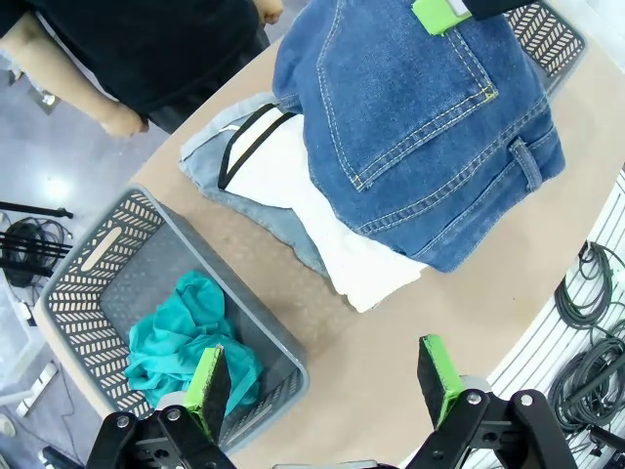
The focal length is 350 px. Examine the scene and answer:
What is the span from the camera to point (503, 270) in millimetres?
457

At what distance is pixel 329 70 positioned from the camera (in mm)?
261

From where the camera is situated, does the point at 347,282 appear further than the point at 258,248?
No

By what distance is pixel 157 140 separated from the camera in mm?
1462

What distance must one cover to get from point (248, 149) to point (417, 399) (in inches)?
16.25

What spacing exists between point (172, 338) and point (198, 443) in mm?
307

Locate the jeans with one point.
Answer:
[411, 127]

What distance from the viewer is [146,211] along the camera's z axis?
43.3 cm

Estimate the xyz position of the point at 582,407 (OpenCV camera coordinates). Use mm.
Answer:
(558, 353, 506)

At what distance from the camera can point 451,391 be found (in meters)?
0.09

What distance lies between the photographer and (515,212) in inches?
18.40

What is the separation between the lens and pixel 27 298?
1389 mm

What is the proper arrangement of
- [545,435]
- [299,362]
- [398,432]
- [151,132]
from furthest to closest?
[151,132] → [398,432] → [299,362] → [545,435]

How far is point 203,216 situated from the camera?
19.41 inches

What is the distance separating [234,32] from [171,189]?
33.6 cm

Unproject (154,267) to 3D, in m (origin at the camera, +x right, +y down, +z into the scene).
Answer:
(-0.229, 0.046, 0.483)

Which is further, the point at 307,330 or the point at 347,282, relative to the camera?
the point at 307,330

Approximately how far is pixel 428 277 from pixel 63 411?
1.83 metres
